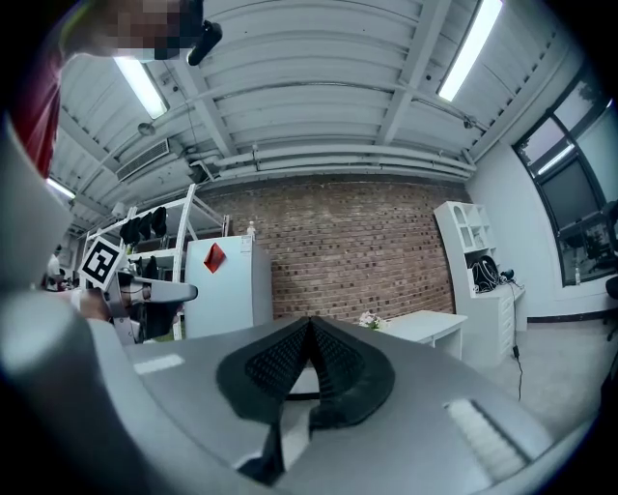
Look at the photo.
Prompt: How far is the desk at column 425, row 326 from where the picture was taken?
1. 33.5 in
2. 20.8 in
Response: 1

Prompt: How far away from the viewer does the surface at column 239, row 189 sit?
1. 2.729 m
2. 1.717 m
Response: 2

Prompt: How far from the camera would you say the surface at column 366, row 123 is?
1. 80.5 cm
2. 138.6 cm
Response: 2

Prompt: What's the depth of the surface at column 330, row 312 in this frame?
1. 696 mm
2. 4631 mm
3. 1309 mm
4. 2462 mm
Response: 3

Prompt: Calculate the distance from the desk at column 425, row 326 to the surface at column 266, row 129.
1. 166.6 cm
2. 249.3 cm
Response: 2

